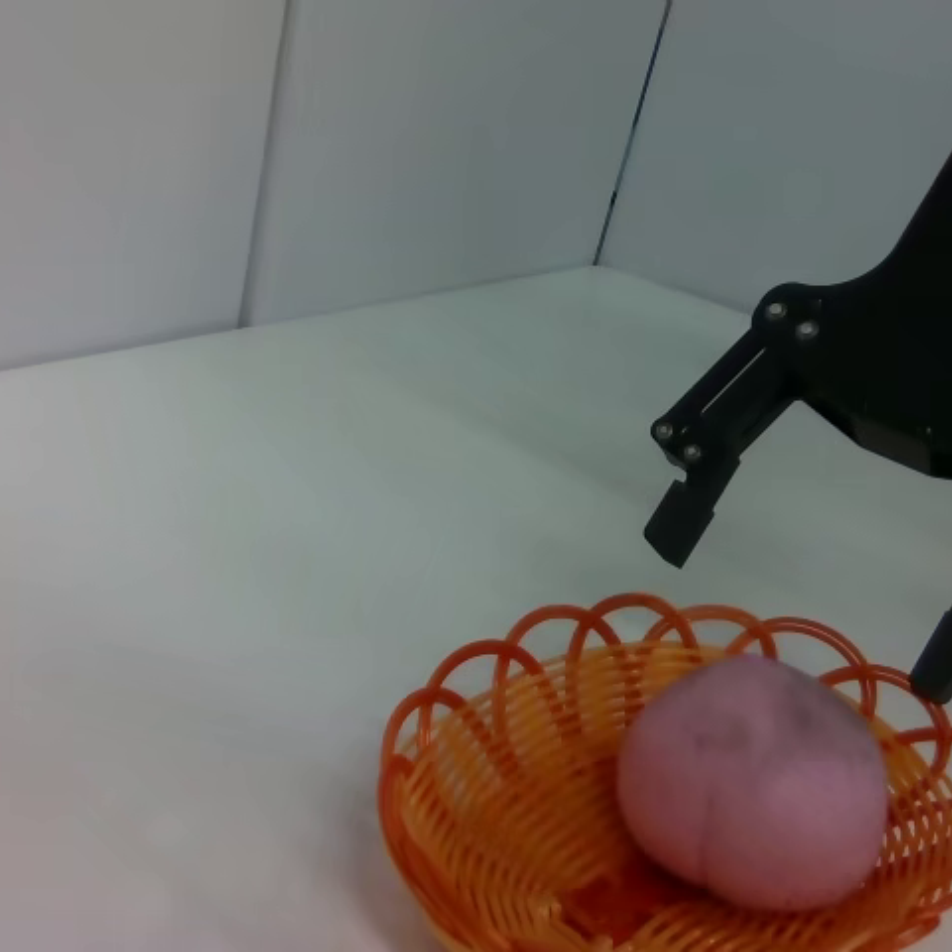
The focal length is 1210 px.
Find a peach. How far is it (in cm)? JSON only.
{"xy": [752, 778], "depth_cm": 26.9}
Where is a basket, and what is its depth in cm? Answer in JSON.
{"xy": [494, 794], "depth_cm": 29.4}
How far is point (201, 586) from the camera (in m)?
0.379
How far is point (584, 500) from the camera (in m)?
0.500
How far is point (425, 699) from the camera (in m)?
0.286
